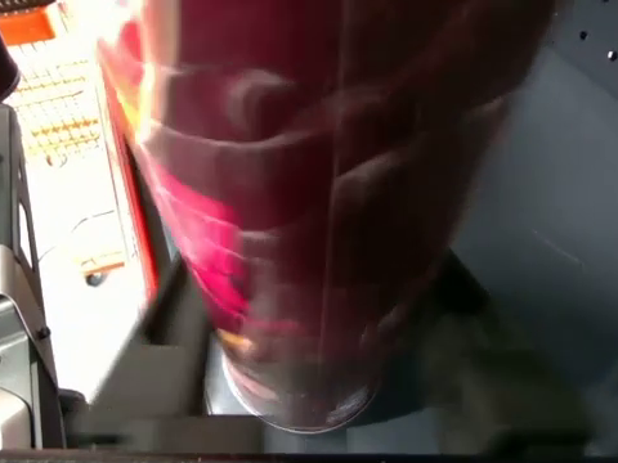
What is the distance between the camera and the spot at [583, 362] (cm)?

I'd estimate 19.4 cm.

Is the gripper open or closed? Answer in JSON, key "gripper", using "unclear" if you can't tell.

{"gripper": "unclear"}

Next, the distance between the spot @ [568, 257] and the spot at [583, 362]. Give it in cm.

They're about 5.4 cm apart.

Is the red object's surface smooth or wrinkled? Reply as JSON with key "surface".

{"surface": "wrinkled"}

How far into the scene is the spot at [596, 121], counting from the camera (cm)?

27.5 cm, roughly.

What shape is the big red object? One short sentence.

It is roughly cylindrical, narrowing toward its far end.

